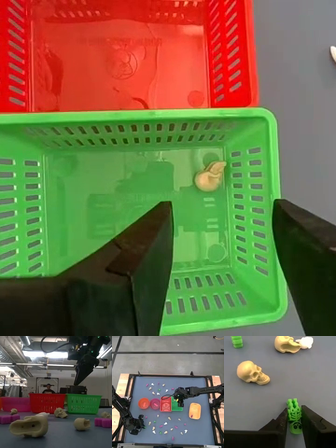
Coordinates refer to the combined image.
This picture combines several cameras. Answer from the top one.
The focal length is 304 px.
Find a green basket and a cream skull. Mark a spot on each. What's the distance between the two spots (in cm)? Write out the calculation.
Green basket: pixel (124, 215), depth ≈ 20.5 cm
Cream skull: pixel (209, 176), depth ≈ 20.0 cm
Offset in the image plane ≈ 6.3 cm
Depth offset = 20.5 − 20.0 = 0.5 cm
Straight-line distance = √(offset in the image plane² + depth offset²) = √(6.3² + 0.5²) = 6.3 cm
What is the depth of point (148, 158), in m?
0.21
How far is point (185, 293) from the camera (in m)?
0.18
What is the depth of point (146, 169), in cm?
20.9
